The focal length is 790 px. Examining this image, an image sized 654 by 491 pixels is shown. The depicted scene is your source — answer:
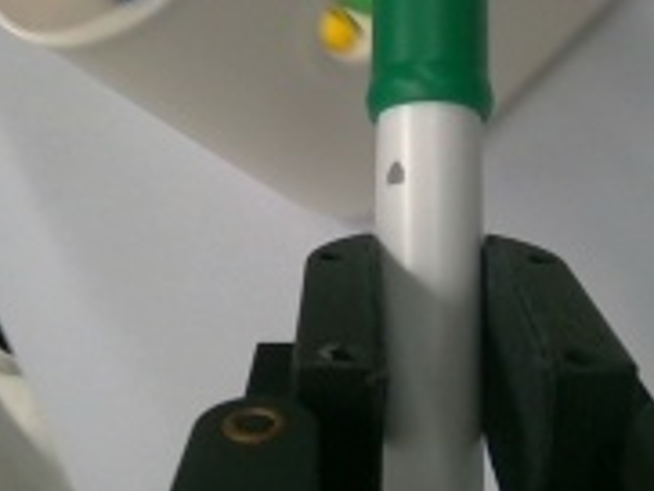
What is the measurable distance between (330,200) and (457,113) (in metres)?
0.169

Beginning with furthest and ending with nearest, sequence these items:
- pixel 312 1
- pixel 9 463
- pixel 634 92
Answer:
pixel 9 463 > pixel 634 92 > pixel 312 1

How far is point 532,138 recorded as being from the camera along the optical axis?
0.873 ft

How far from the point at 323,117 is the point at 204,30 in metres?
0.054

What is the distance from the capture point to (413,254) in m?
0.092

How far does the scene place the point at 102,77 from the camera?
0.174 m

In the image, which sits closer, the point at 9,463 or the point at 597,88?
the point at 597,88

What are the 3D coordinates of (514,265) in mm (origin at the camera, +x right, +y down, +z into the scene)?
(22, 2, 90)

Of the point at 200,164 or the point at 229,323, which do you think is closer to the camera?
the point at 229,323

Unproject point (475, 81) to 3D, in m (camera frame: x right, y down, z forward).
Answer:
(0.018, -0.020, 0.095)

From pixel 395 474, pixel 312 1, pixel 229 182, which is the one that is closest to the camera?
pixel 395 474

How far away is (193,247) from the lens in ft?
1.043

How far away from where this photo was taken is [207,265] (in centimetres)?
31.3

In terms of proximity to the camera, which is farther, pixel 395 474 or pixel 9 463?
pixel 9 463

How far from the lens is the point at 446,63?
0.094m

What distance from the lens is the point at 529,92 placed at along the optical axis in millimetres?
271

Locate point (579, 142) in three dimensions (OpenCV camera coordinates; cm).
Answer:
(8.4, -3.4, 25.8)

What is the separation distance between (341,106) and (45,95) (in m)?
0.224

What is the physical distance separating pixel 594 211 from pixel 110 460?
0.667ft

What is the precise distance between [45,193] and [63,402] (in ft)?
0.324

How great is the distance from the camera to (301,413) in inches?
2.73

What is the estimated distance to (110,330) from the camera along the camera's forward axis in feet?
1.068
